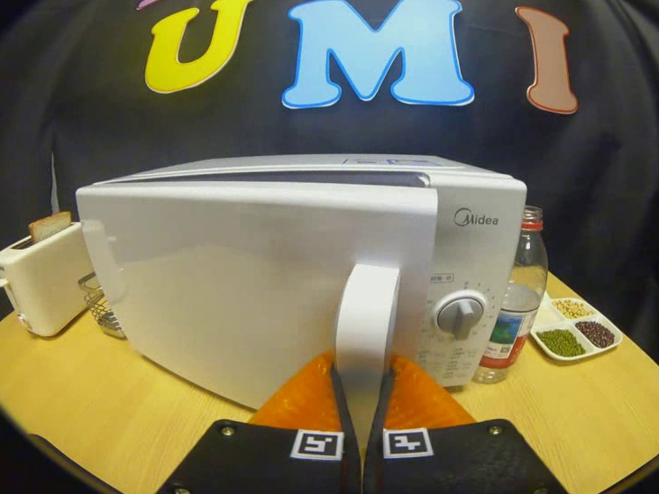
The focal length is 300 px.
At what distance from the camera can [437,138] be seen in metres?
0.464

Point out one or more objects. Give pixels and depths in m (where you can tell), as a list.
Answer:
- grey knob [461, 313]: 0.194 m
- round wooden table [76, 416]
- cream toaster [41, 278]
- white microwave [472, 234]: 0.173 m
- clear plastic bottle [517, 302]
- wire basket [101, 309]

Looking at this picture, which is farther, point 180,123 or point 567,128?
point 180,123

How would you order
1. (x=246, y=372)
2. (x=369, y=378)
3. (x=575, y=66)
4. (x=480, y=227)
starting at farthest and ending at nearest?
(x=575, y=66) → (x=246, y=372) → (x=480, y=227) → (x=369, y=378)

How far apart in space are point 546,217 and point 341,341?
58.1cm

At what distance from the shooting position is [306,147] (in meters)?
0.518

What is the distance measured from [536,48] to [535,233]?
521 millimetres

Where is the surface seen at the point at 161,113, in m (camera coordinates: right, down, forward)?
(-0.399, -0.343, 0.534)

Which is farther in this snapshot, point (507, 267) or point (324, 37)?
point (324, 37)

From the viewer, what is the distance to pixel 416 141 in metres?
0.474

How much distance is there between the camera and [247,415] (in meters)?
0.245

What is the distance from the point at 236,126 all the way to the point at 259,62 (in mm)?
160

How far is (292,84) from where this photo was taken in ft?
1.562

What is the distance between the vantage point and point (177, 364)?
24.8 centimetres

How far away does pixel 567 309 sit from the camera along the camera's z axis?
0.337 m

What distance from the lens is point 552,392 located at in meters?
0.222

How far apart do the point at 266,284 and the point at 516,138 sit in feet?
1.758

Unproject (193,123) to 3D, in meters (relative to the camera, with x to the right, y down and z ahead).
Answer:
(-0.301, -0.297, 0.535)
